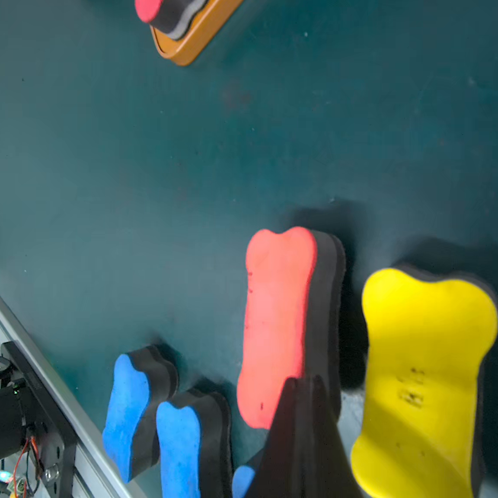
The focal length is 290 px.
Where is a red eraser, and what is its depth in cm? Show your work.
Location: (295, 261)
Edge pixels: (245, 326), (336, 330)
Size in pixels = sqrt((336 - 245)**2 + (330 - 326)**2) = 91 px
Actual size ~ 3.6 cm
Depth = focal length * actual size / size in pixels = 290 * 3.6 / 91 = 11.5 cm
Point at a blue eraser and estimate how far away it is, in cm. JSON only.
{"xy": [191, 419], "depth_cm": 14.1}
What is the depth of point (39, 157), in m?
0.306
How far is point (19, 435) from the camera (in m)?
0.277
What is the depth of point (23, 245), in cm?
33.2
